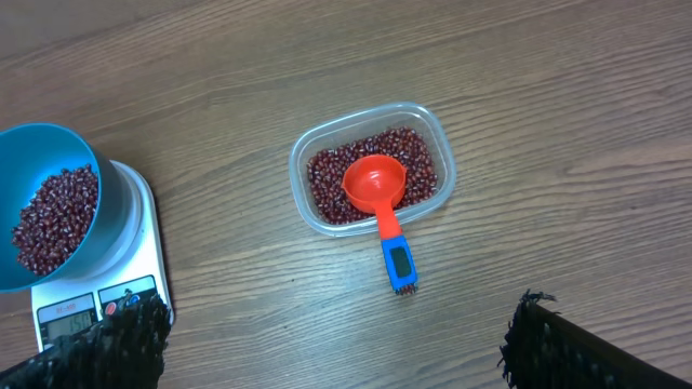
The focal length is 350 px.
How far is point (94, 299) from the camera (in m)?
0.395
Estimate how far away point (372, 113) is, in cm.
36.4
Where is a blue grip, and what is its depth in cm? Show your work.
Pixel: (400, 264)
Edge pixels: (387, 268), (414, 261)
Size in the image = √((414 - 387)² + (268 - 261)²) = 28 px
Actual size ≈ 2.3 cm
Depth = focal length × actual size / size in the image = 350 × 2.3 / 28 = 28.7 cm
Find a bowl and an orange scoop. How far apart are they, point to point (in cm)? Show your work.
Bowl: pixel (44, 147), depth ≈ 38.7 cm
Orange scoop: pixel (373, 184), depth ≈ 38.1 cm
Offset in the image plane ≈ 36.7 cm
Depth offset = 38.7 - 38.1 = 0.6 cm
Total distance = √(offset in the image plane² + depth offset²) = √(36.7² + 0.6²) = 36.7 cm
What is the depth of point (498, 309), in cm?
37.0
